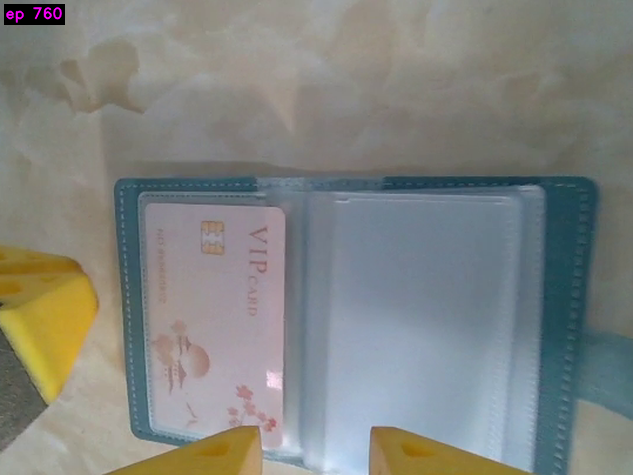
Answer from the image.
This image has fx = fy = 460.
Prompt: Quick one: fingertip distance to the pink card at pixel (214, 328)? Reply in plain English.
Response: It's 8.2 centimeters.

